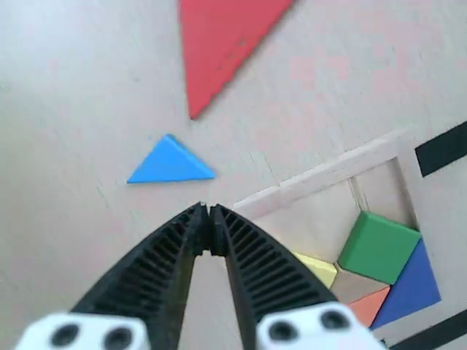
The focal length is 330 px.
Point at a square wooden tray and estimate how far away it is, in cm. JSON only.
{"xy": [321, 176], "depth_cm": 19.1}
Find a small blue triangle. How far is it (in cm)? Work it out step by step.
Location: (171, 162)
Edges: (169, 134), (171, 181)
Size in pixels = sqrt((171 - 169)^2 + (181 - 134)^2) = 47 px
Real size: about 2.5 cm
Distance from the camera = focal length * real size / size in pixels = 330 * 2.5 / 47 = 17.6 cm
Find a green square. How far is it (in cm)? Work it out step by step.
Location: (379, 246)
Edges: (349, 235), (406, 262)
Size in pixels = sqrt((406 - 349)^2 + (262 - 235)^2) = 63 px
Real size: about 4.0 cm
Distance from the camera = focal length * real size / size in pixels = 330 * 4.0 / 63 = 21.0 cm
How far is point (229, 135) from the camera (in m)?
0.183
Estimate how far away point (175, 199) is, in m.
0.190
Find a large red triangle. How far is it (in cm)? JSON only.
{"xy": [222, 40], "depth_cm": 16.5}
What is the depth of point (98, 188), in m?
0.185
